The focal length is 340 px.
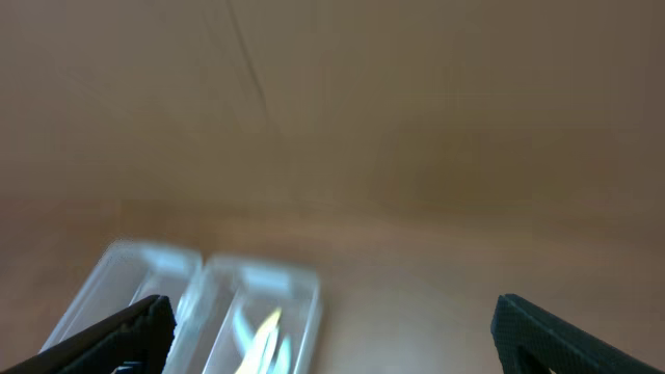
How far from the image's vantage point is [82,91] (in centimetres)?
49.8

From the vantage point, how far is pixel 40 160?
2.265ft

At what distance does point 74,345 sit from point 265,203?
2.057 ft

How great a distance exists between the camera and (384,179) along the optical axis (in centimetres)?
55.4

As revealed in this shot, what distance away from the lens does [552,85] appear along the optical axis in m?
0.366

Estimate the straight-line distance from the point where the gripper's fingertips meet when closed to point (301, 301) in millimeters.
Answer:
486

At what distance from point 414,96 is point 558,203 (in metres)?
0.316

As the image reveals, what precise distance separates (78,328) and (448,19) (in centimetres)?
66.3

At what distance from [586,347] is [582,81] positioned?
15.50 inches

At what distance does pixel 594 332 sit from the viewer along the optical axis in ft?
1.507

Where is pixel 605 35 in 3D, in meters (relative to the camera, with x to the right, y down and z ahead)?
(0.261, -0.142, 0.315)

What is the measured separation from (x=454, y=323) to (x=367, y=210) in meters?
0.242

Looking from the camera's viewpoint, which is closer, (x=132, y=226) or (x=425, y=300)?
(x=425, y=300)

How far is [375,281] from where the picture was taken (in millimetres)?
560

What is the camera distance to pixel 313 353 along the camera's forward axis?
0.507 metres

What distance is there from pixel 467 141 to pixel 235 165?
379mm

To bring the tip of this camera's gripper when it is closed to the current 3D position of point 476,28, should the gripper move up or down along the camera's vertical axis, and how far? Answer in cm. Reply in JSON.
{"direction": "up", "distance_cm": 19.0}

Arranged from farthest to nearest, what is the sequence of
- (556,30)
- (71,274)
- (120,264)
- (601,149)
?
1. (71,274)
2. (120,264)
3. (601,149)
4. (556,30)

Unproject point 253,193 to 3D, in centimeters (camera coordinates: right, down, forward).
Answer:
(-15.0, 1.5, 66.3)

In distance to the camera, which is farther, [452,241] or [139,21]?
[452,241]

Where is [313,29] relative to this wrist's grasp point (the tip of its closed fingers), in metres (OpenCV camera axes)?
(-0.017, -0.202, 0.264)

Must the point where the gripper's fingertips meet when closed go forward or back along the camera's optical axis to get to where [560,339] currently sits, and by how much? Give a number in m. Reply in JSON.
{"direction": "back", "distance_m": 0.027}

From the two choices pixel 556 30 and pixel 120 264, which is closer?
pixel 556 30

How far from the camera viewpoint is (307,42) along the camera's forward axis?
1.224 ft

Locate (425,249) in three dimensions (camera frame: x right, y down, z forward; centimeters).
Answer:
(16.5, 11.0, 57.8)

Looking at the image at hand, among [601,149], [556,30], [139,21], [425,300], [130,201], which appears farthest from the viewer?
[130,201]

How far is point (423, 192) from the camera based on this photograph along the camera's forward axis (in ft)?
1.857
